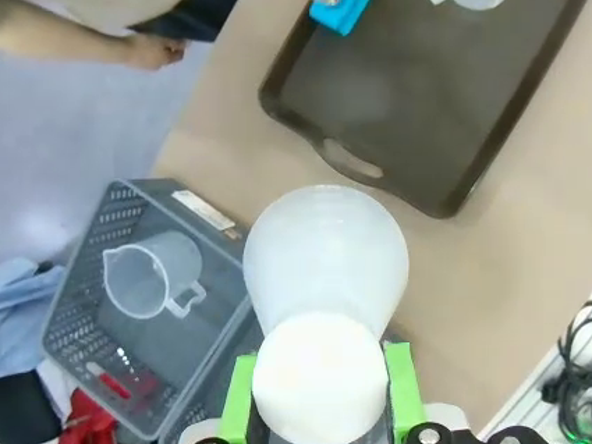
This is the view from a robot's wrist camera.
What distance separates the point at [153, 222] from the camera?
[A] 46.5 in [B] 28.0 in
[B] 28.0 in

camera distance: the point at [202, 216] less than the point at [95, 86]?
[A] No [B] Yes
[B] Yes

Along the camera's depth axis, how much farther is the point at [539, 405] than the point at [523, 93]?
[A] 8.0 in [B] 12.9 in [C] 5.0 in
[A] 8.0 in

What depth does the camera see the point at [112, 233] at?
[A] 25.7 in [B] 64.4 in [C] 40.7 in
[A] 25.7 in

